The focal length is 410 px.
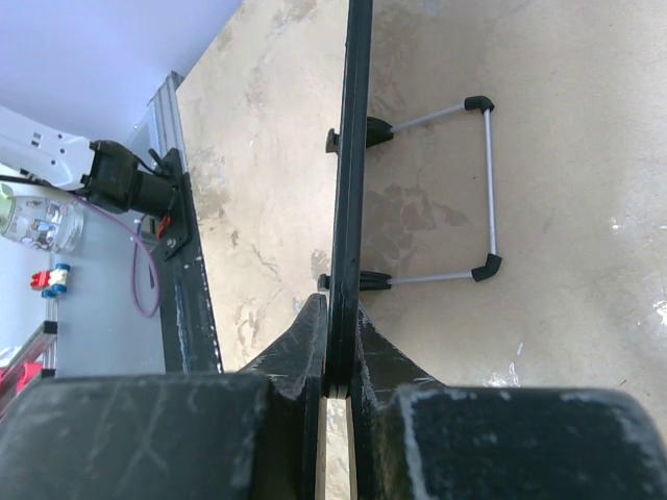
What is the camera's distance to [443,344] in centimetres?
32.5

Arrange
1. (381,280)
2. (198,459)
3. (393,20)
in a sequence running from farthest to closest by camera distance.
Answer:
1. (393,20)
2. (381,280)
3. (198,459)

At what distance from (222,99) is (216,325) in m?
0.358

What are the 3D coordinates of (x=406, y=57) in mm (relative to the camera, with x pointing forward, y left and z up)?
(414, -66, 202)

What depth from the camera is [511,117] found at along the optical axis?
32.9 centimetres

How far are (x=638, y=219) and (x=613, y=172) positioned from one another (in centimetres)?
3.7

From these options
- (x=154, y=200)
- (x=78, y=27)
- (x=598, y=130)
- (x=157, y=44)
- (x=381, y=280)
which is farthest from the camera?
(x=157, y=44)

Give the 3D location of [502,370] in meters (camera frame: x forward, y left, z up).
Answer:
(0.292, -0.115, -0.082)

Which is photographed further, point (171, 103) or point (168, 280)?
point (171, 103)

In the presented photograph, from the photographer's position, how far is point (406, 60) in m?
0.413

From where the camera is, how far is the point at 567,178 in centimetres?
29.2

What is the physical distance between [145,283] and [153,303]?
0.168ft

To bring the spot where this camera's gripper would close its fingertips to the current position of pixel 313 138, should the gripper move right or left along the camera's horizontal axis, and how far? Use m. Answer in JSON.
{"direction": "left", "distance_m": 0.032}

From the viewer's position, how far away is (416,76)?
402mm

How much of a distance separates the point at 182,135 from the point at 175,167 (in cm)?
7.0

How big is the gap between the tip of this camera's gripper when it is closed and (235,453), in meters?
0.116

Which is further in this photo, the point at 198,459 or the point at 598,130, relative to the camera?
the point at 598,130

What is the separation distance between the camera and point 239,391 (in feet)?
0.118

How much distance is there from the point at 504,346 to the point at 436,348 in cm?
5.4

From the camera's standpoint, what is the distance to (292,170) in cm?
49.4

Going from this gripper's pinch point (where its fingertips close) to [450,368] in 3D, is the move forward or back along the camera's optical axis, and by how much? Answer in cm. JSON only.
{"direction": "forward", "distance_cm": 16.8}

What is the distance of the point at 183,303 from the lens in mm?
577

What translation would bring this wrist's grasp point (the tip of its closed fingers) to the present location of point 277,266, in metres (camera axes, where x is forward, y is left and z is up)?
(0.323, 0.072, 0.007)

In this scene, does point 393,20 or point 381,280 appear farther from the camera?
point 393,20

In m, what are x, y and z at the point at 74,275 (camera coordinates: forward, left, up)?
(0.883, 0.582, -0.041)

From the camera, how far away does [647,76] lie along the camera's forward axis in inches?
10.78

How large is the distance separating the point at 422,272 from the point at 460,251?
37 millimetres
